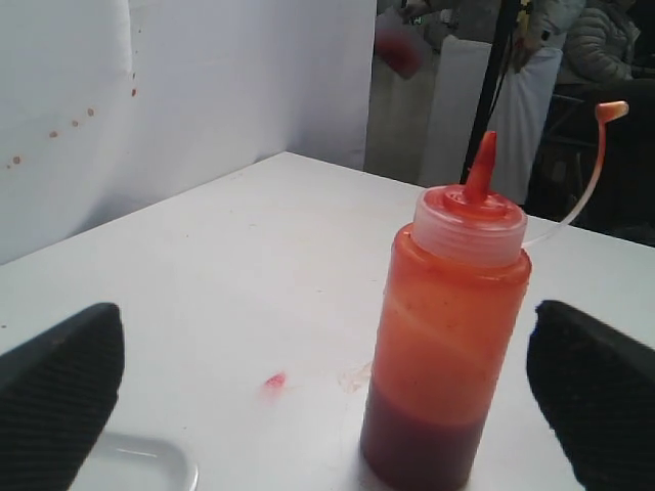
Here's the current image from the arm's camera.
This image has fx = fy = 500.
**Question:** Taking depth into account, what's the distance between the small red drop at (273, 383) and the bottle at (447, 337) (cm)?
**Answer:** Best guess: 17 centimeters.

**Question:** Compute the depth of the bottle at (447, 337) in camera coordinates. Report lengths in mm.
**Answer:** The camera is 254 millimeters from the bottle at (447, 337).

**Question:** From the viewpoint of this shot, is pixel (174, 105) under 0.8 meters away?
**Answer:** yes

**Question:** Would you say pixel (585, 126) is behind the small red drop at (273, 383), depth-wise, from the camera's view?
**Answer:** yes

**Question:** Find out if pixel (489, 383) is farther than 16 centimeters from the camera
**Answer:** yes

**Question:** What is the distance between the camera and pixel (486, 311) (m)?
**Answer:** 0.25 meters.

